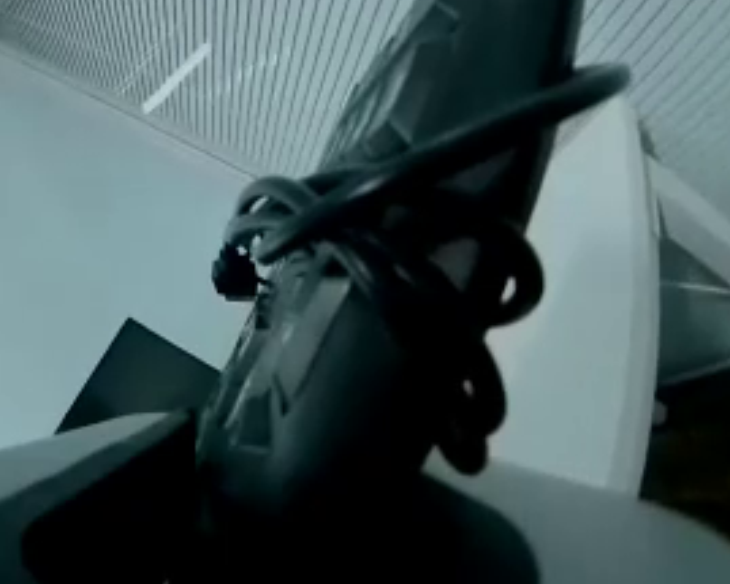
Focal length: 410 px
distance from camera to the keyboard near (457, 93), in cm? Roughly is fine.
8
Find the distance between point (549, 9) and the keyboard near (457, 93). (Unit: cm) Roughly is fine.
3
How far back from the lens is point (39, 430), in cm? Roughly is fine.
64
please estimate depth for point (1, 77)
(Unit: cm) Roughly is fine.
80
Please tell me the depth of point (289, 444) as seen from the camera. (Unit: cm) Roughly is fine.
8
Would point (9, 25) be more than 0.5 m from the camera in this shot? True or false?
True
